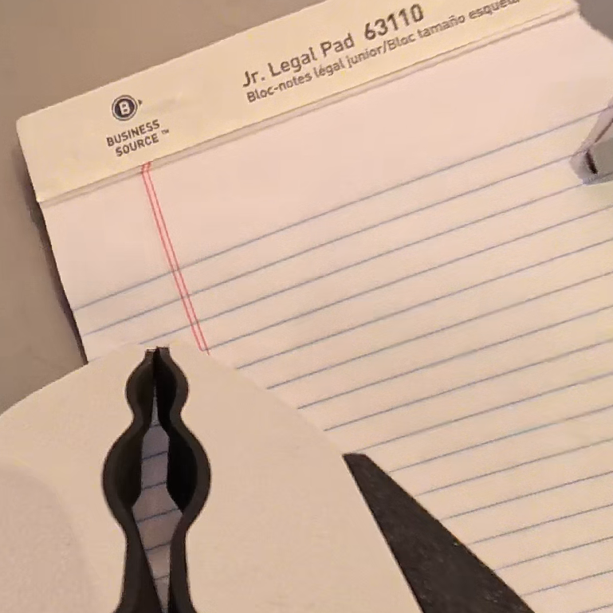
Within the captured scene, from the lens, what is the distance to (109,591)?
0.07 m

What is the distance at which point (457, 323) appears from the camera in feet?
0.54

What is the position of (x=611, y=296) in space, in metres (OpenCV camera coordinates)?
(0.069, 0.000, 0.177)

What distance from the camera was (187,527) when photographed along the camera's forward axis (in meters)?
0.08

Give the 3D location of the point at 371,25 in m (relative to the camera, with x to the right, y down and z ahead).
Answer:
(0.014, -0.077, 0.200)

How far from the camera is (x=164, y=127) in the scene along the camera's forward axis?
167 mm

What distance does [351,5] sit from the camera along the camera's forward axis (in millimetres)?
202

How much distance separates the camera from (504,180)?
0.601ft

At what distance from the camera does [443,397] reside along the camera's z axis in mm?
159

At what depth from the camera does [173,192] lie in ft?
0.53

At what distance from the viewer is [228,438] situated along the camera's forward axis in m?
0.10

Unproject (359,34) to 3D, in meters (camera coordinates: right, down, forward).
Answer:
(0.010, -0.074, 0.197)
